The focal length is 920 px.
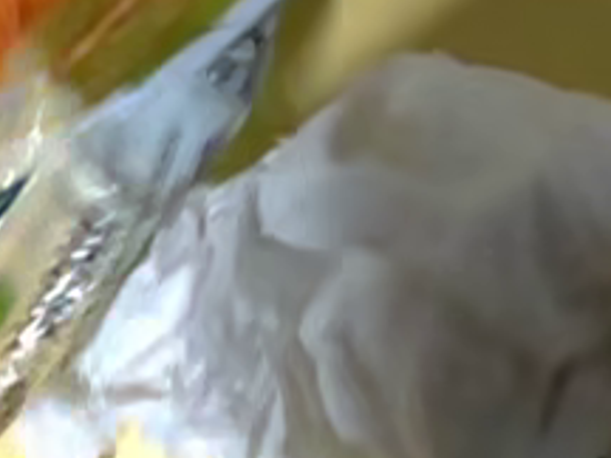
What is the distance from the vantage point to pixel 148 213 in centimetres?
9.9

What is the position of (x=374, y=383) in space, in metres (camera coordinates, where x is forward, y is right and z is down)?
(0.092, 0.007, 0.015)

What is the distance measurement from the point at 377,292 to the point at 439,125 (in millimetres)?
18

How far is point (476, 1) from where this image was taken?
8.9 cm

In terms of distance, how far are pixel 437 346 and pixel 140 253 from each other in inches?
1.30

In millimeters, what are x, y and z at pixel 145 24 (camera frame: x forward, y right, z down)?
(90, -14, -19)

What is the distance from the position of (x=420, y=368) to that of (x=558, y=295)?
1.5 cm

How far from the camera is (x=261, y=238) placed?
3.83 inches

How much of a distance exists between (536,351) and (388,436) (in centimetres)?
1.7

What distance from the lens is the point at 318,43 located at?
9.4 cm

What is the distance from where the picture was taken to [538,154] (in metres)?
0.086

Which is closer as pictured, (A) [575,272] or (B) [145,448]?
(A) [575,272]

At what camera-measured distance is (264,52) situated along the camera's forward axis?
0.094 meters

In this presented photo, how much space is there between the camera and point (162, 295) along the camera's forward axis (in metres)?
0.103

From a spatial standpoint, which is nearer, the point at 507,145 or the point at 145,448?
the point at 507,145

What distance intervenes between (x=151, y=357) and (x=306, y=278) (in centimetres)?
2.0

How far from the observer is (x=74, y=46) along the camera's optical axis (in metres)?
0.090

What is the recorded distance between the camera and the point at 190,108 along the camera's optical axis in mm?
95

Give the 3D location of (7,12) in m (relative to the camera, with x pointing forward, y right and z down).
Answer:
(0.088, -0.026, -0.019)

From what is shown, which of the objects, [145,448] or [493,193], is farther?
[145,448]

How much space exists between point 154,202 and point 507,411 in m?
0.041
